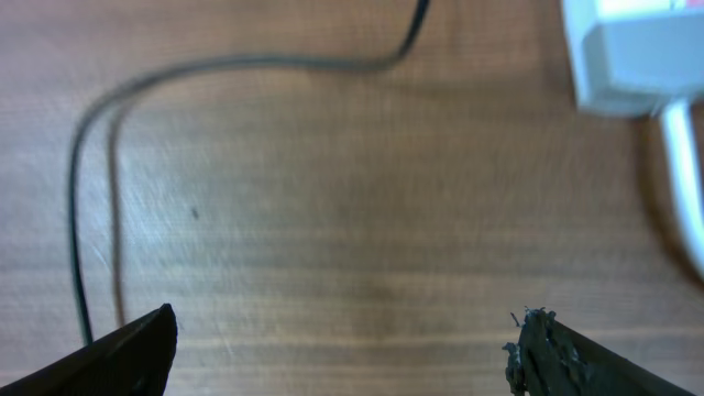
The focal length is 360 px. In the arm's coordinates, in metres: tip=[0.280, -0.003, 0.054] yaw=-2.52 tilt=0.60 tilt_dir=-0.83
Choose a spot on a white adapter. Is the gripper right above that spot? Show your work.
White adapter: pixel (634, 37)
Going straight down, the gripper lands at: (360, 300)
Gap right in the image ~ 0.111 m
Gap up in the image ~ 0.106 m
Image right, in the arm's axes = (cos(yaw), sin(yaw)) = (cos(-2.52), sin(-2.52)) = (-0.813, -0.582)
Image up, in the arm's axes = (-sin(yaw), cos(yaw)) = (0.582, -0.813)
Move = gap right * image right + gap up * image up = 0.111 * (-0.813, -0.582) + 0.106 * (0.582, -0.813) = (-0.029, -0.151) m
Target = tip + move = (0.280, -0.003) + (-0.029, -0.151) = (0.251, -0.154) m
Distance to move = sqrt((-0.029)**2 + (-0.151)**2) = 0.154 m
Lined up (within 0.02 m)? 0.154 >= 0.02, so no
